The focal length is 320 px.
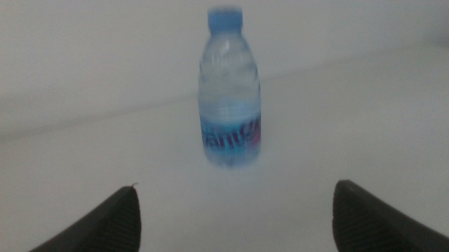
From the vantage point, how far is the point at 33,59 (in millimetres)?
399

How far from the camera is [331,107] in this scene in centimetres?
44.5

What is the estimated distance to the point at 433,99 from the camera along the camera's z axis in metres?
0.447

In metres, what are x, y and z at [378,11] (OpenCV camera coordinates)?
(0.275, -0.214, 0.586)

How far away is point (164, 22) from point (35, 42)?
0.162m

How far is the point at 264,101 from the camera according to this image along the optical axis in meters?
0.473

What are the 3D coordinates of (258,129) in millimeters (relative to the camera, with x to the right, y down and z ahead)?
(32, 1, 331)

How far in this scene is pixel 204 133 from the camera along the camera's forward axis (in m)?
0.326

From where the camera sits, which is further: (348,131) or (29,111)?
(29,111)

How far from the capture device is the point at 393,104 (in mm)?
441

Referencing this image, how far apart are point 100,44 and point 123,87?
6.7 centimetres

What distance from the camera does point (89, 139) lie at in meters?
0.405

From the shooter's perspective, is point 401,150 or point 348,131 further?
point 348,131

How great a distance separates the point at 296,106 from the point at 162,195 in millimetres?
235

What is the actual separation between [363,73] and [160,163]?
380mm

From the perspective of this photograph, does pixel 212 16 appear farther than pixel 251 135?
No

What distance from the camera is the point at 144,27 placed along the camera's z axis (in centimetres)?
43.4

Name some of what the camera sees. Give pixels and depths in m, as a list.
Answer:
- bottle [231,105]: 0.292 m
